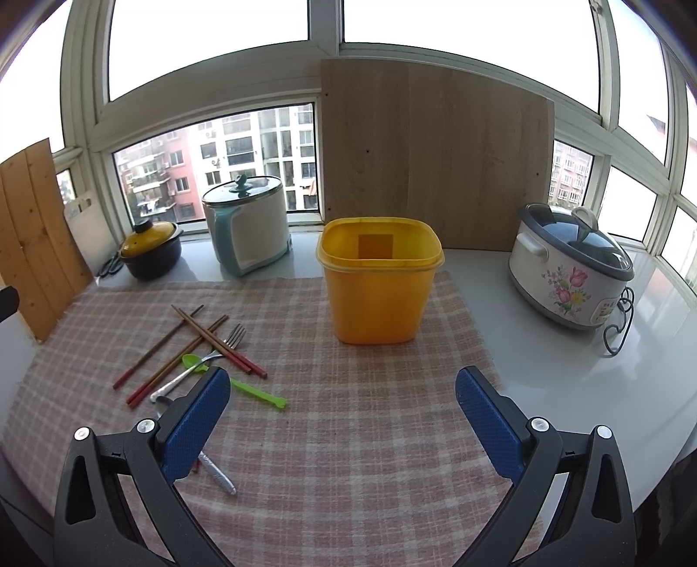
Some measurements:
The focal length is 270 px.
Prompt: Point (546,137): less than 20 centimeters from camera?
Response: no

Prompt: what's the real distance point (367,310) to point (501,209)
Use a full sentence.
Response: The vector from point (367,310) to point (501,209) has a length of 45.0 centimeters.

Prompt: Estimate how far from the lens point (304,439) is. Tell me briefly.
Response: The scene depth at point (304,439) is 25.8 centimeters.

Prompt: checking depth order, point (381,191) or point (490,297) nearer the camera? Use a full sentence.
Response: Between point (490,297) and point (381,191), the nearer to the camera turns out to be point (490,297).

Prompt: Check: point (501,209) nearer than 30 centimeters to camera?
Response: no

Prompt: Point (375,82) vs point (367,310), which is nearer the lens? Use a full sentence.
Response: In the comparison between point (375,82) and point (367,310), the closer to the camera is point (367,310).

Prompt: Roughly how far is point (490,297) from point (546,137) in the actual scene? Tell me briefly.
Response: The Euclidean distance from point (490,297) to point (546,137) measures 43.3 centimeters.

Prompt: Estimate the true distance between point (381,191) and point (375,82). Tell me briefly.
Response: Between point (381,191) and point (375,82), the distance is 23.4 centimeters.

